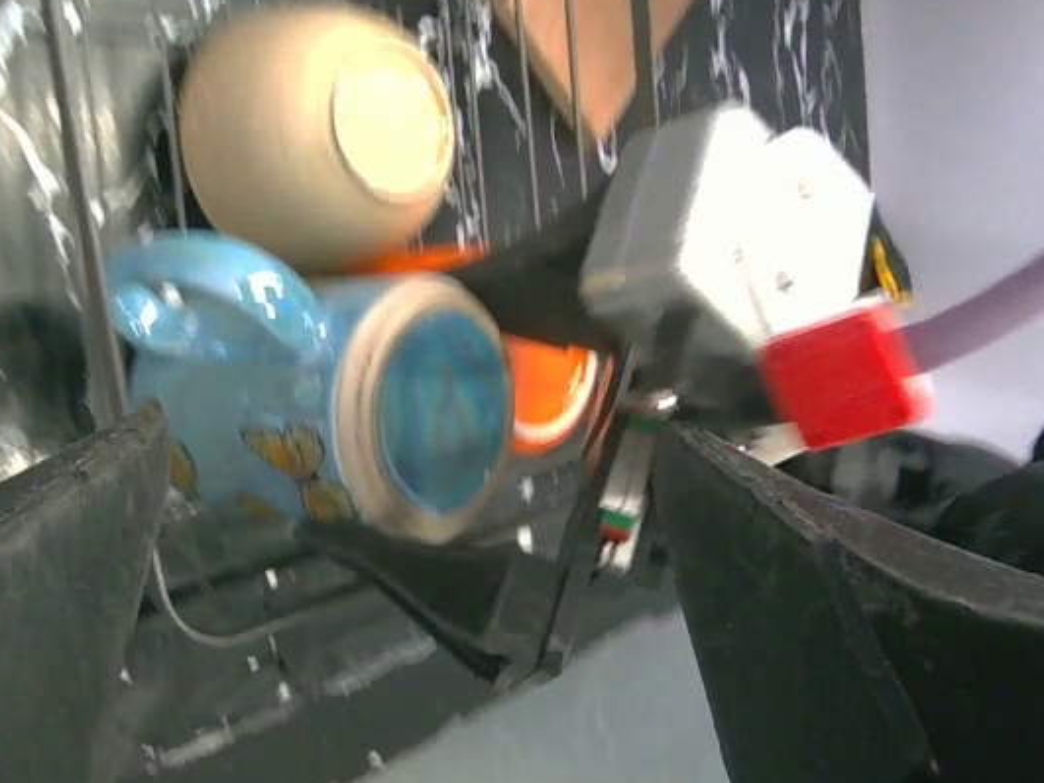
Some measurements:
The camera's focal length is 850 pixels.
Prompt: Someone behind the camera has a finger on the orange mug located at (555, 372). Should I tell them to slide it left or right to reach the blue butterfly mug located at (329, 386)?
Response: left

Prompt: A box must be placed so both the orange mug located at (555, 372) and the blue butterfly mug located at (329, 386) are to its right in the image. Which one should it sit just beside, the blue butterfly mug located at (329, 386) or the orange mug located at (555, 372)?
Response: the blue butterfly mug

